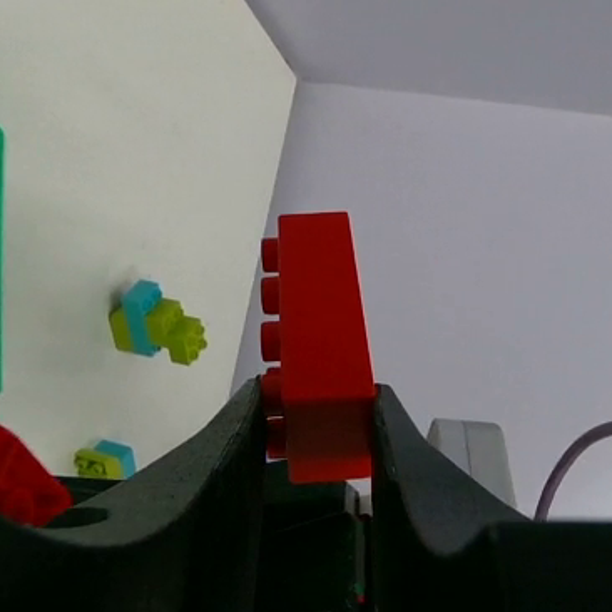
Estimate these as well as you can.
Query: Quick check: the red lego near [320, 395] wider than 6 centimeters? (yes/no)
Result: no
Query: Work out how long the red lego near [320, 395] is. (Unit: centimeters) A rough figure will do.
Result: 7
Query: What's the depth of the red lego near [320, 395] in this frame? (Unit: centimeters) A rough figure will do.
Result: 13
